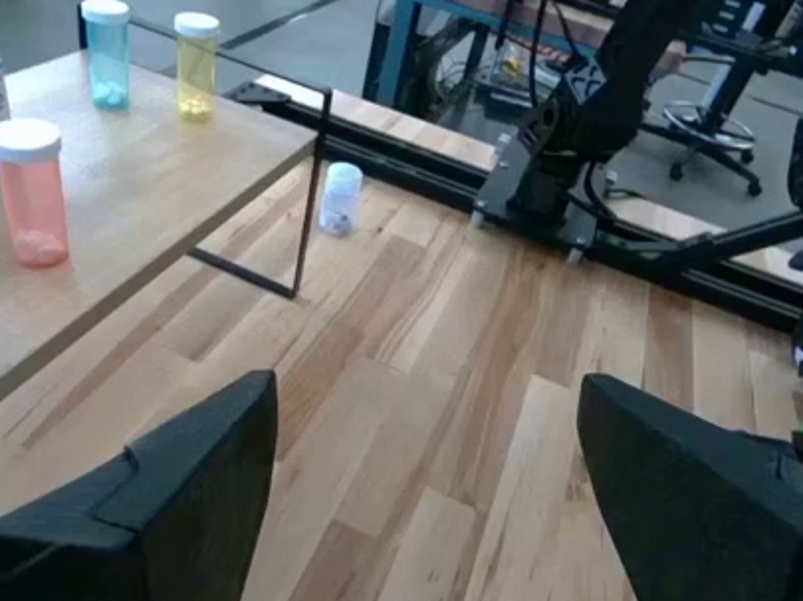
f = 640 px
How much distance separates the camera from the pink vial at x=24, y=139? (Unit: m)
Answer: 0.255
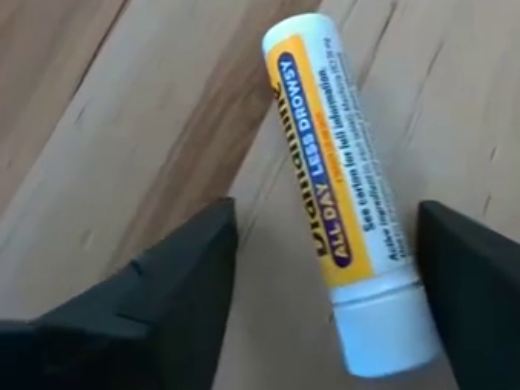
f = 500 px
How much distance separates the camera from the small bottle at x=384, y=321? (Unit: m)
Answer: 0.093
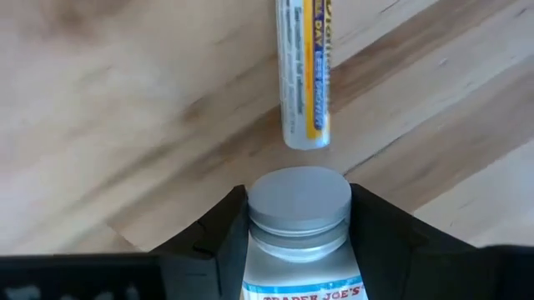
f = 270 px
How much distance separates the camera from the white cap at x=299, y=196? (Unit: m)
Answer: 0.092
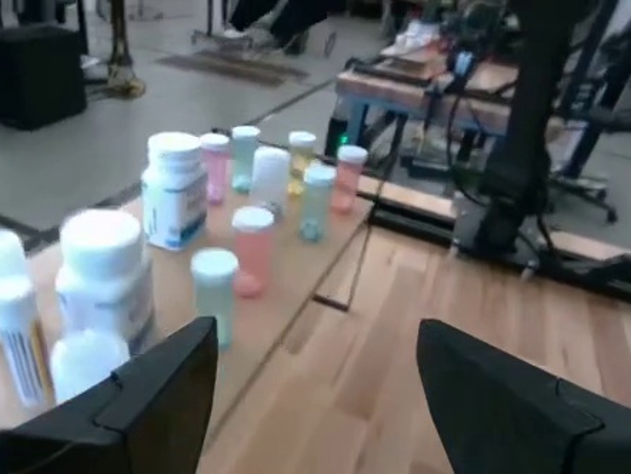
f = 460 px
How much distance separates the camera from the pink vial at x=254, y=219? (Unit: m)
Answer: 0.305
